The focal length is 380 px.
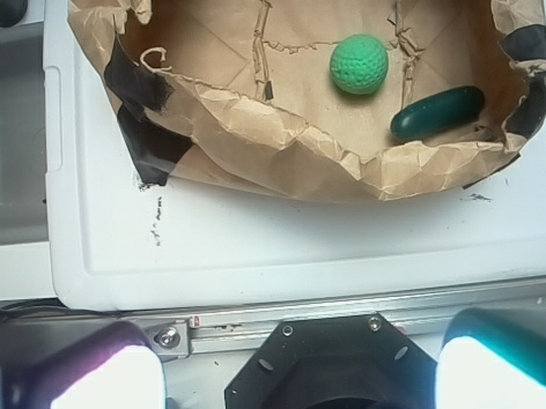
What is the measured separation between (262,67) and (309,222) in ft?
0.398

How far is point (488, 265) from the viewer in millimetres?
268

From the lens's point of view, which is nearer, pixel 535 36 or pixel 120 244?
pixel 535 36

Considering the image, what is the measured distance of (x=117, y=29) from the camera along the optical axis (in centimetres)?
18.8

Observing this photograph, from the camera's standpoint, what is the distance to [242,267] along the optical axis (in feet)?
0.917

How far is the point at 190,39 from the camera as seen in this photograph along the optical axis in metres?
0.290

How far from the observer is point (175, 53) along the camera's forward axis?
0.952 ft

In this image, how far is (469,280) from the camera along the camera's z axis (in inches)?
10.60

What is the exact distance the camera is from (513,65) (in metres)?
0.181

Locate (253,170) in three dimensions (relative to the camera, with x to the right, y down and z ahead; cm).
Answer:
(-1.0, -1.7, 19.1)

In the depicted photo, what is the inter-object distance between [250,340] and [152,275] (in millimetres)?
87

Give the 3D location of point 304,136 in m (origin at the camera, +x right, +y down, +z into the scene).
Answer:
(0.014, -0.029, 0.166)

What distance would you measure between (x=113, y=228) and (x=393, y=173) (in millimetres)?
212

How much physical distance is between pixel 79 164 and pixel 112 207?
4.3 cm

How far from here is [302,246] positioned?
278 millimetres

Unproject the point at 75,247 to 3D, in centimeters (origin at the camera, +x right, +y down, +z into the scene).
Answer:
(-14.9, 3.3, 28.7)

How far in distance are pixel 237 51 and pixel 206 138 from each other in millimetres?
135

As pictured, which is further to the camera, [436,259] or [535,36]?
[436,259]

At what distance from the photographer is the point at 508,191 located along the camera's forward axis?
0.891 ft

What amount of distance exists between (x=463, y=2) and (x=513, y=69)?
12.8 centimetres
